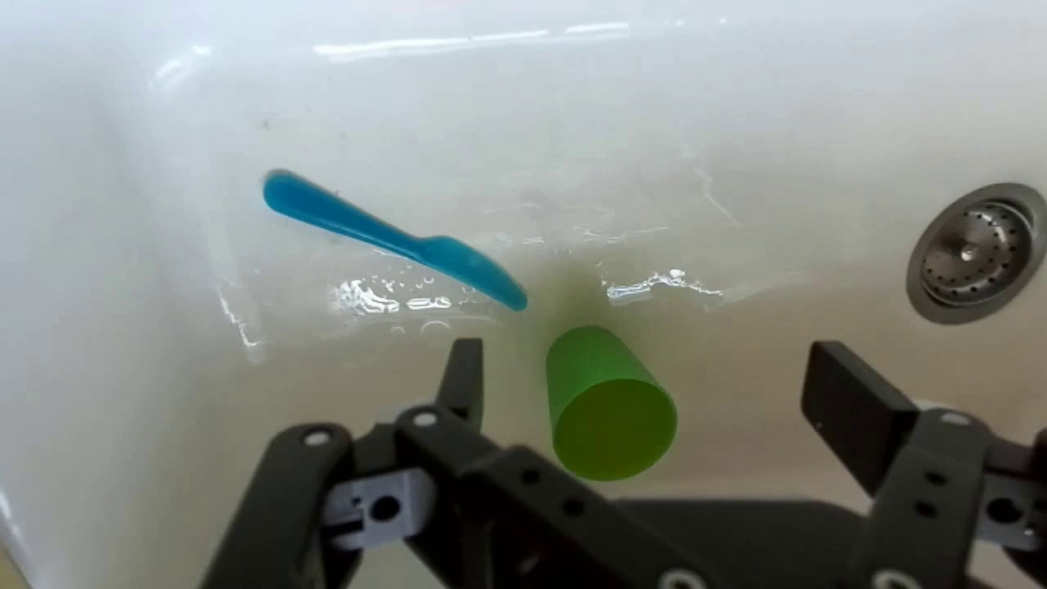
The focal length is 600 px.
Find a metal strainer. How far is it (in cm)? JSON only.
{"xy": [973, 251], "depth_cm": 43.5}
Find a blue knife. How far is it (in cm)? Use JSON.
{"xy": [397, 240], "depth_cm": 36.9}
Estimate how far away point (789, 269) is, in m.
0.418
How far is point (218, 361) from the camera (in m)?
0.389
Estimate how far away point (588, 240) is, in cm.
39.0
